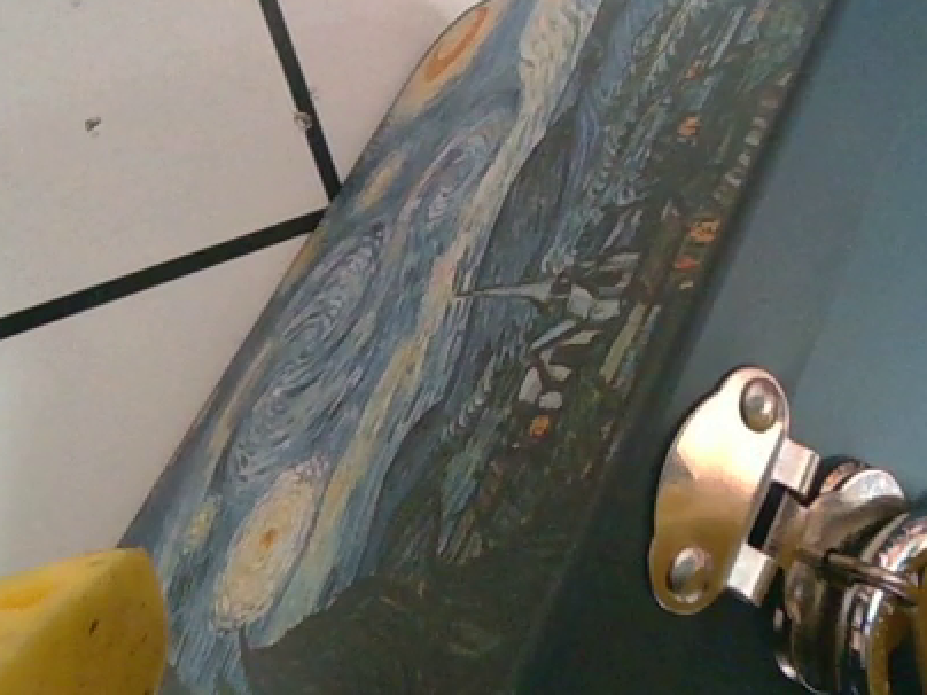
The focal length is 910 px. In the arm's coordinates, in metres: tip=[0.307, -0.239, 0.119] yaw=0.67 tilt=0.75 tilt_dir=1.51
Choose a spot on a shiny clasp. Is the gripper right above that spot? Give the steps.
Shiny clasp: pixel (726, 496)
Spot straight below the gripper: (539, 599)
Offset right in the picture ≈ 0.009 m
Offset up in the picture ≈ 0.012 m
Picture right, in the arm's axes = (cos(yaw), sin(yaw)) = (cos(0.67), sin(0.67)) = (0.784, 0.621)
Picture up, in the arm's axes = (-sin(yaw), cos(yaw)) = (-0.621, 0.784)
Move = offset right × picture right + offset up × picture up = 0.009 × (0.784, 0.621) + 0.012 × (-0.621, 0.784) = (0.000, 0.015) m
Target = tip + move = (0.307, -0.239) + (0.000, 0.015) = (0.307, -0.224) m
Distance to move = √(0.000² + 0.015²) = 0.015 m
Lined up (within 0.02 m)? 0.015 < 0.02, so yes
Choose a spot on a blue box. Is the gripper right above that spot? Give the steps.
Blue box: pixel (554, 241)
Spot straight below the gripper: (539, 599)
Offset right in the picture ≈ 0.007 m
Offset up in the picture ≈ 0.038 m
Picture right, in the arm's axes = (cos(yaw), sin(yaw)) = (cos(0.67), sin(0.67)) = (0.784, 0.621)
Picture up, in the arm's axes = (-sin(yaw), cos(yaw)) = (-0.621, 0.784)
Move = offset right × picture right + offset up × picture up = 0.007 × (0.784, 0.621) + 0.038 × (-0.621, 0.784) = (-0.018, 0.034) m
Target = tip + move = (0.307, -0.239) + (-0.018, 0.034) = (0.289, -0.205) m
Distance to move = √((-0.018)² + 0.034²) = 0.038 m
Lined up (within 0.02 m)? 0.038 ≥ 0.02, so no
